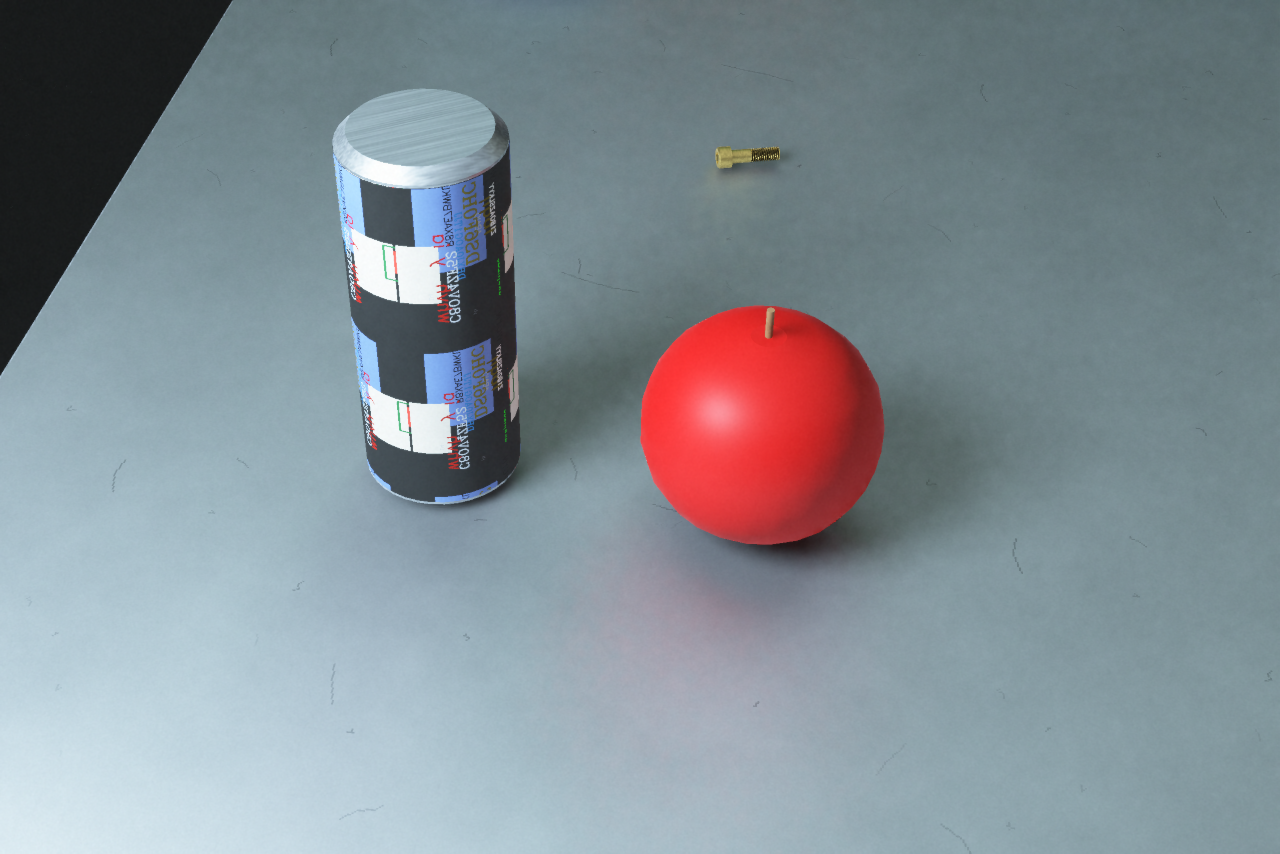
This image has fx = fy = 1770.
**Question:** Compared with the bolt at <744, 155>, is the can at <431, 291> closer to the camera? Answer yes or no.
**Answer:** Yes.

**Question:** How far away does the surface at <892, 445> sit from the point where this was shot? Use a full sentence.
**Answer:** The z-distance from the camera to the surface at <892, 445> is 62.9 centimetres.

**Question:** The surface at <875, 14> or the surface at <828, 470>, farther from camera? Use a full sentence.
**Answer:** For the surface at <875, 14> versus the surface at <828, 470>, the deeper object is the surface at <875, 14>.

